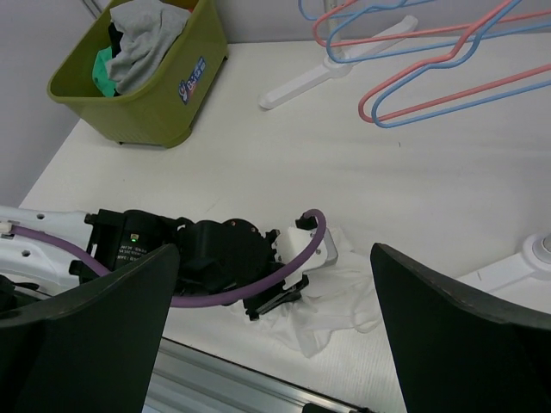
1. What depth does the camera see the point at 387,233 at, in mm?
Approximately 516 millimetres
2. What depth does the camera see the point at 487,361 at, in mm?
Approximately 68 millimetres
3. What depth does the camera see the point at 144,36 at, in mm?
Approximately 626 millimetres
